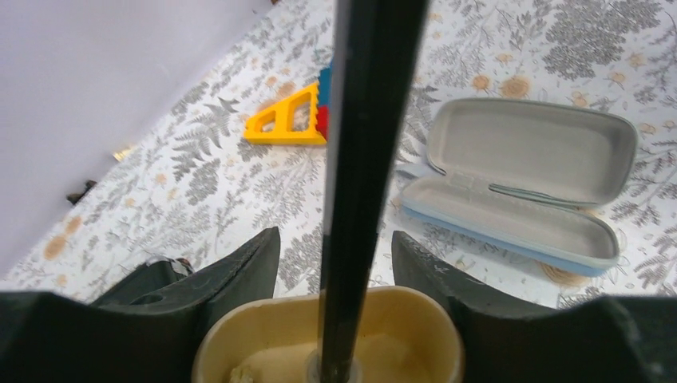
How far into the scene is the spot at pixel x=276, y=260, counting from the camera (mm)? 145 mm.
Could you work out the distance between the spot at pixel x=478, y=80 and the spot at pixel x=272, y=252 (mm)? 377 mm.
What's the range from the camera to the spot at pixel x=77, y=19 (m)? 0.456 m.
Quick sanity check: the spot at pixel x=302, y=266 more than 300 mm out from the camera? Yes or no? Yes.
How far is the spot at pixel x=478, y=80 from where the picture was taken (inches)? 16.3 in.
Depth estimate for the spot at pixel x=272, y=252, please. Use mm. 136 mm.
